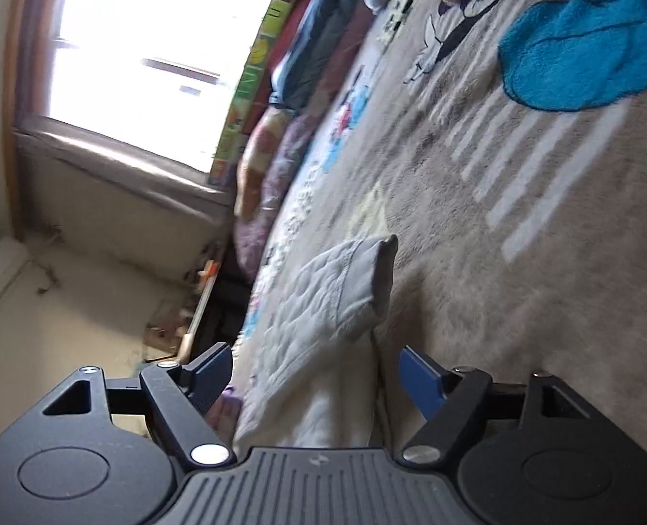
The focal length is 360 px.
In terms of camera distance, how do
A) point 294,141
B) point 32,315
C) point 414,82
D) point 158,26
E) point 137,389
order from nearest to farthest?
point 137,389, point 414,82, point 294,141, point 158,26, point 32,315

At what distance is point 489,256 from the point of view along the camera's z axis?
0.141 metres

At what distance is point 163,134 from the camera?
1.765 meters

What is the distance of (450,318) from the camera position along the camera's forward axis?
155 mm

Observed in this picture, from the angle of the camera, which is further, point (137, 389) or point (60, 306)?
point (60, 306)

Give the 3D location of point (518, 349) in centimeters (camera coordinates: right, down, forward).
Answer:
(6.7, 2.9, 10.8)

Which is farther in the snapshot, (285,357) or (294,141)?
(294,141)

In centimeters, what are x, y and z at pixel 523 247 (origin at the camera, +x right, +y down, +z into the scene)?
(7.6, -0.6, 12.2)

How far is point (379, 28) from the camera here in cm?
68.9

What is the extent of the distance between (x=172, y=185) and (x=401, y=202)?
1.777m

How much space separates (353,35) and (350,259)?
3.342ft

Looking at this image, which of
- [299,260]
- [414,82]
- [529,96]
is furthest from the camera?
[299,260]

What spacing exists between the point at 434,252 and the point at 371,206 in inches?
5.76

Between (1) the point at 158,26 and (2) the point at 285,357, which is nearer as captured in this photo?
(2) the point at 285,357

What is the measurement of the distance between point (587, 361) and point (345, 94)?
867 millimetres

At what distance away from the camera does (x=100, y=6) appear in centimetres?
127.7

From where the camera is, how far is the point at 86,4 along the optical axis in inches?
49.23

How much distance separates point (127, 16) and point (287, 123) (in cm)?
117.1

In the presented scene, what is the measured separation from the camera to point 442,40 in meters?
0.278

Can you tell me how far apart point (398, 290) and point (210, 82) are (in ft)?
5.822

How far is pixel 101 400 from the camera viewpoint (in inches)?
2.41

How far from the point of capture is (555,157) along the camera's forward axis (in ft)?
0.375

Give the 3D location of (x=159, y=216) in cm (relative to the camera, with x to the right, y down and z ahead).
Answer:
(-98.2, -27.9, 199.7)
